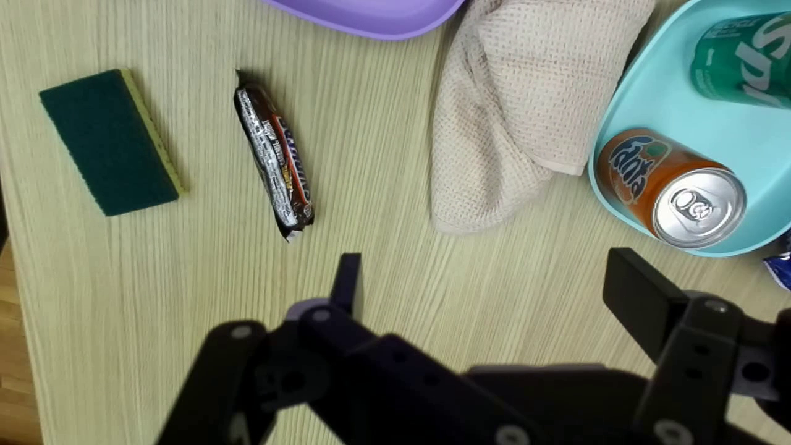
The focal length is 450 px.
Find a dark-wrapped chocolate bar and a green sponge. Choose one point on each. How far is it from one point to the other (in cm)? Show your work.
Dark-wrapped chocolate bar: at (275, 164), depth ≈ 36.1 cm
Green sponge: at (115, 143), depth ≈ 36.2 cm
Offset across the image ≈ 13.0 cm
Depth offset = 36.2 - 36.1 = 0.1 cm
Total distance = √(offset across the image² + depth offset²) = √(13.0² + 0.1²) = 13.0 cm
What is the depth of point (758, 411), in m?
0.47
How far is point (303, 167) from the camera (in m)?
0.39
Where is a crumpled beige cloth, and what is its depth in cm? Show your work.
Pixel: (525, 105)
Edges: (443, 69), (594, 136)
Size in the image = √((594 - 443)² + (136 - 69)²) = 165 px
True size ≈ 11.7 cm
Depth = focal length × true size / size in the image = 450 × 11.7 / 165 = 31.9 cm
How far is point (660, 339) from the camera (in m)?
0.12
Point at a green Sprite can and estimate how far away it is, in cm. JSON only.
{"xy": [748, 62], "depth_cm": 27.4}
